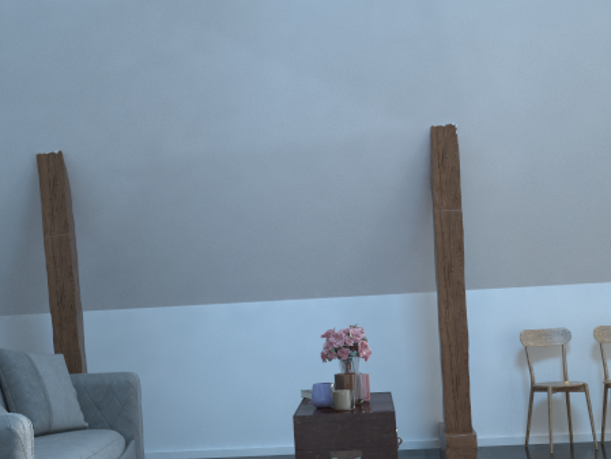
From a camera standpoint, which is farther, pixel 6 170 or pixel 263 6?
pixel 6 170

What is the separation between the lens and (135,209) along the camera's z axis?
7046 millimetres

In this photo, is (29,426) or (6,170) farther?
(6,170)

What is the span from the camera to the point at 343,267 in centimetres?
732

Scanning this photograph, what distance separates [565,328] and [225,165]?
7.46ft

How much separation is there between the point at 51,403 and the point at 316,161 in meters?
2.00

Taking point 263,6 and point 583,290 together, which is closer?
point 263,6

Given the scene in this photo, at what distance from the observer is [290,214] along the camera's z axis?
7.07 meters

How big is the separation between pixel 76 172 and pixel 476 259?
242cm

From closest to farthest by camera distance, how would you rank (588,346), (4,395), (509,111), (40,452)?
(40,452)
(4,395)
(509,111)
(588,346)

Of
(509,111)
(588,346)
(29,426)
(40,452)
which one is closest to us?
(29,426)

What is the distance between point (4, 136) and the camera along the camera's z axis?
22.1 ft

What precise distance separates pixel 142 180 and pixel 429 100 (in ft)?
5.56

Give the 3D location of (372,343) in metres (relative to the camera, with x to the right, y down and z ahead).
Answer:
(0.41, 0.70, 7.44)

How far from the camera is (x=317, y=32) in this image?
20.8 feet

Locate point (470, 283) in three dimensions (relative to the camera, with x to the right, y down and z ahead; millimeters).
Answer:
(999, 332, 7394)

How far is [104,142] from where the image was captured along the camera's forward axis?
6755 mm

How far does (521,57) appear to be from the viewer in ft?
21.1

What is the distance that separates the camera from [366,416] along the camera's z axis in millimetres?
4997

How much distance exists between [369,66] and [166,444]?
8.90 ft

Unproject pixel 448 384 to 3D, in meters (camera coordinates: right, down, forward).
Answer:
(0.81, 0.88, 6.85)

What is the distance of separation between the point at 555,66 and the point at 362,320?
6.51ft

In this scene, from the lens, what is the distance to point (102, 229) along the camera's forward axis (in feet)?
23.4
